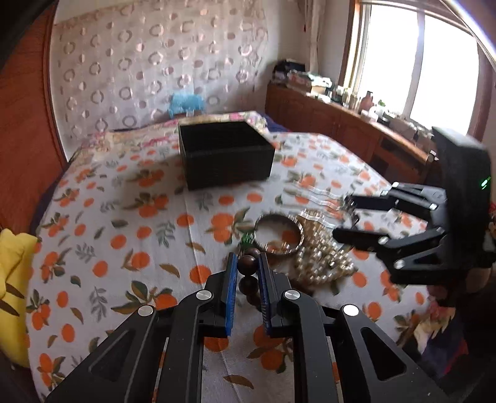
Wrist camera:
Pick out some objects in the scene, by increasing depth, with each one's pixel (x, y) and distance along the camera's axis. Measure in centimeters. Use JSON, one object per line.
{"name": "pearl necklace", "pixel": [320, 260], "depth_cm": 19.2}
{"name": "black open box", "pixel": [214, 154], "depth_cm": 23.0}
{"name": "silver bangle bracelet", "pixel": [282, 217], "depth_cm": 23.2}
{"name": "wooden cabinet", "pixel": [392, 156], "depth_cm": 97.4}
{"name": "blue plastic bag", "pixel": [181, 103], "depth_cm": 167.3}

